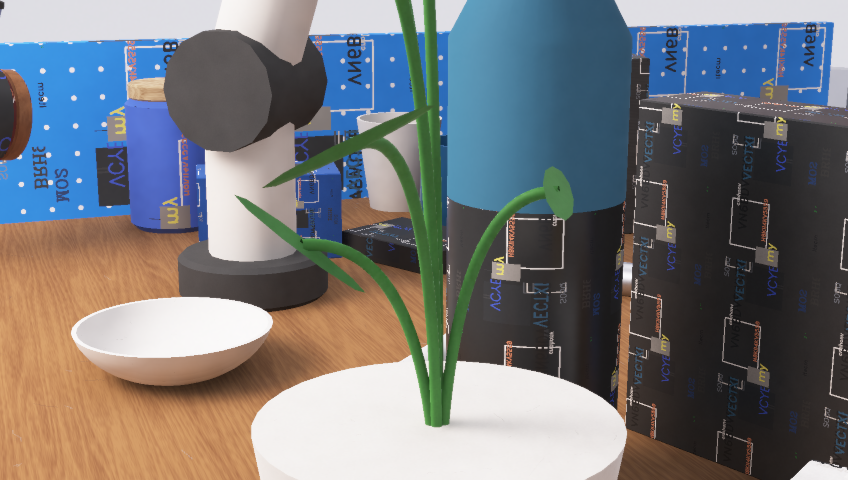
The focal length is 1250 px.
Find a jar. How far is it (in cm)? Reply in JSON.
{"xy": [159, 163], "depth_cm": 117.5}
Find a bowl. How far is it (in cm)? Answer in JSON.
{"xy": [172, 337], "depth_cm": 86.5}
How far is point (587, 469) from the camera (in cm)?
39.7
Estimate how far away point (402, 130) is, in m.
1.259
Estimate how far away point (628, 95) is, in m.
0.594
